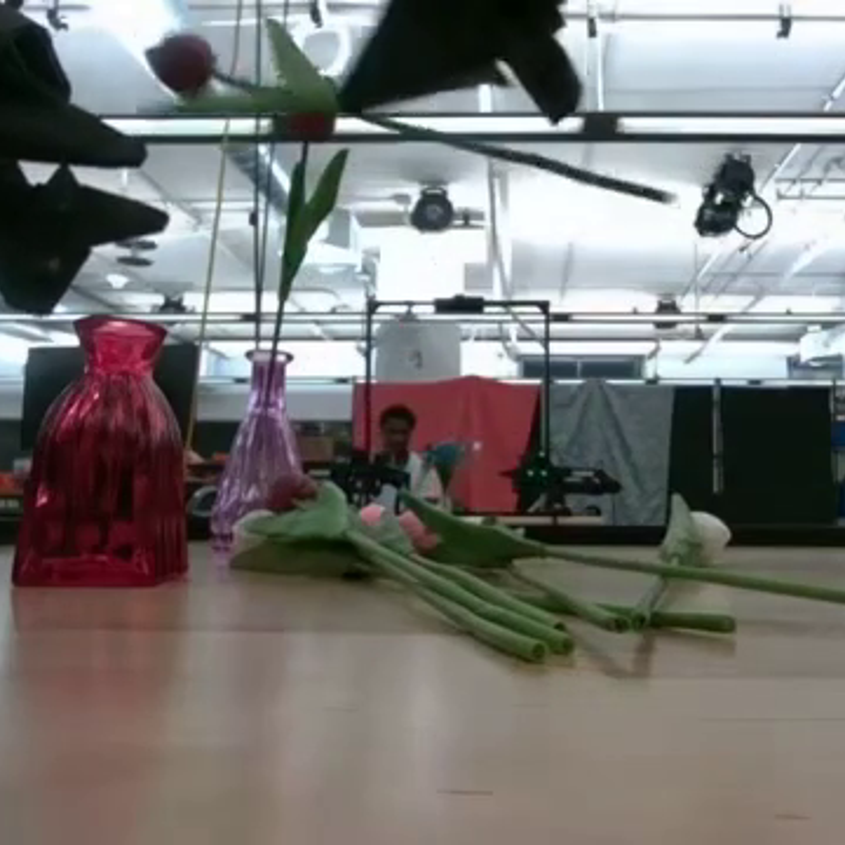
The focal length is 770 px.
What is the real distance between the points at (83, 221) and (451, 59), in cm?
20.0
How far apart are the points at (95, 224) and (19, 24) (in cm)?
10.5
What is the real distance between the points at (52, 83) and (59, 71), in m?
0.007
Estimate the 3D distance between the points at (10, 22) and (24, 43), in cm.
1.1
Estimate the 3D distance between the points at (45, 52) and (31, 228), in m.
0.10
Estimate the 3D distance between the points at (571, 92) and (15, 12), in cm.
28.3
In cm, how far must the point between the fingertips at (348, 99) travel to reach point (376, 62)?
2.5
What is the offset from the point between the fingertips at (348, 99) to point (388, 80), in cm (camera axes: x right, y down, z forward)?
2.2, -0.2, -1.6
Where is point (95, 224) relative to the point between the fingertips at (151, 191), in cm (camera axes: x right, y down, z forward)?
-3.4, 1.3, 1.3
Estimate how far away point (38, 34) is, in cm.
39.1
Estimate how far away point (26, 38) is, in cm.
38.7
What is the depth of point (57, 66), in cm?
40.8
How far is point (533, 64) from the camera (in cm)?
40.9
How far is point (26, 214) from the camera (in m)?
0.39
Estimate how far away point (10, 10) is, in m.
0.38
